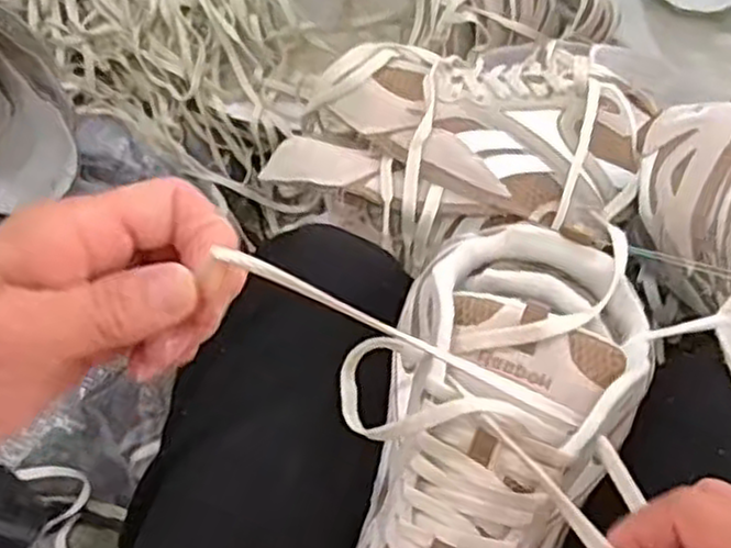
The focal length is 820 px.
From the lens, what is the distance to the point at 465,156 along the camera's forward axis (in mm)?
501

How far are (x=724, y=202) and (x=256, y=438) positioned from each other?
28.5cm

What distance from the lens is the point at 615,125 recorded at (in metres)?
0.494

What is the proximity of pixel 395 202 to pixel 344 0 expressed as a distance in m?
0.376

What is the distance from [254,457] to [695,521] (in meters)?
0.221

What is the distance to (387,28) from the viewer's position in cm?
82.0

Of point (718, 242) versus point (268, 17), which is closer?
point (718, 242)

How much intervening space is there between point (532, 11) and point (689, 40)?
0.256m

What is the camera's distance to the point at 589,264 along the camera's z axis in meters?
0.388

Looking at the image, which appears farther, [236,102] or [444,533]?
[236,102]

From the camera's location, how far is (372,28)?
0.816 metres

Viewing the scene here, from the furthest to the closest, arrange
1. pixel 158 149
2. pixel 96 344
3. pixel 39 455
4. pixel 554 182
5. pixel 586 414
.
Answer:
1. pixel 158 149
2. pixel 39 455
3. pixel 554 182
4. pixel 586 414
5. pixel 96 344

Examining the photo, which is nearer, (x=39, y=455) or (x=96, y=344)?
(x=96, y=344)

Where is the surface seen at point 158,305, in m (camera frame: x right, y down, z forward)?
(-0.061, 0.010, 0.249)

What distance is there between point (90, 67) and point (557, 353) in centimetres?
61.1

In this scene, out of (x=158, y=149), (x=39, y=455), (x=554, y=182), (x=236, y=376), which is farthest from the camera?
(x=158, y=149)

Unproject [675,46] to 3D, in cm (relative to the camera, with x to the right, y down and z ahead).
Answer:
(34.7, -25.5, 89.0)

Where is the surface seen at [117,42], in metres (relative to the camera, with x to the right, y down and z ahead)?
(-0.240, -0.225, 0.808)

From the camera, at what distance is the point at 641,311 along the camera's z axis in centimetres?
39.3

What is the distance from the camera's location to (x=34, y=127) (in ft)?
2.367

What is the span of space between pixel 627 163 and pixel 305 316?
0.762 ft

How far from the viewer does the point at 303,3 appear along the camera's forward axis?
802mm

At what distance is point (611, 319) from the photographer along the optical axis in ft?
1.318
